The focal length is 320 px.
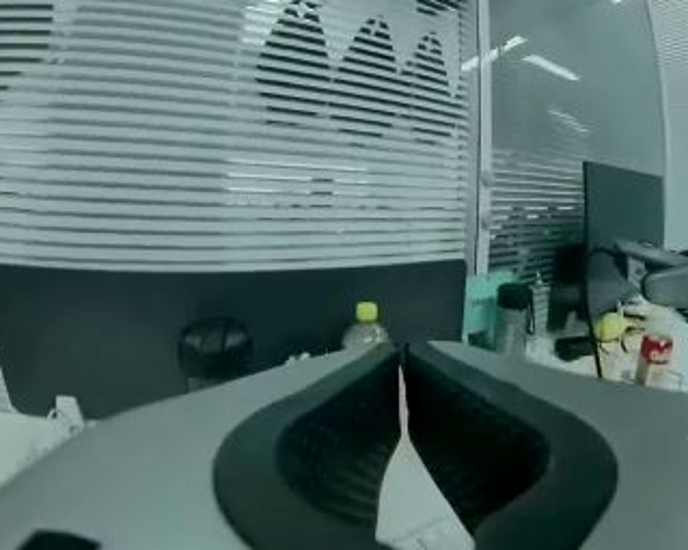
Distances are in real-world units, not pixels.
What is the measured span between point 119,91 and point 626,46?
64.18 inches

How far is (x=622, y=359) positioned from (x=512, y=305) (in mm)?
250

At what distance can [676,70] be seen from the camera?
0.816 meters

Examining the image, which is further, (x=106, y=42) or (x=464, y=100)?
(x=464, y=100)

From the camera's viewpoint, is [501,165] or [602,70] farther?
[602,70]

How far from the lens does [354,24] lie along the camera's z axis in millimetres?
507

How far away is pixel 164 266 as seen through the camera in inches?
19.51

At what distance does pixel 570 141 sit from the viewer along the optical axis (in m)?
0.735

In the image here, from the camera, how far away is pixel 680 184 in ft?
3.173

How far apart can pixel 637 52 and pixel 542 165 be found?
0.934 metres

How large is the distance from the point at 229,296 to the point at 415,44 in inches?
23.70

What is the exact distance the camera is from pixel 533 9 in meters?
0.594

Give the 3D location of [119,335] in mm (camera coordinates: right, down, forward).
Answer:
(-313, 97, 435)

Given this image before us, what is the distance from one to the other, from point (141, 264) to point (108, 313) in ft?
0.304

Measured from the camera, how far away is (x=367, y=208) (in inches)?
23.24

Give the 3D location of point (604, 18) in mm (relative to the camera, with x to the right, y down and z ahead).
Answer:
(948, -888, 700)

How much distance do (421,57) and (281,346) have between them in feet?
2.031

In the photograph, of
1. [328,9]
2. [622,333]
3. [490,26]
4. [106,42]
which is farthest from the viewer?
[622,333]

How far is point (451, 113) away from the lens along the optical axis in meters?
0.611

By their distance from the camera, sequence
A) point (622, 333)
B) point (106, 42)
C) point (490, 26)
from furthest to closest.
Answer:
point (622, 333)
point (490, 26)
point (106, 42)

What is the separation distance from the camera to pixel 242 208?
520mm

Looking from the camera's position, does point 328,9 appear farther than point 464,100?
No

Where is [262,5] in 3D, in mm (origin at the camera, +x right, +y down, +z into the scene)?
(-166, -463, 447)
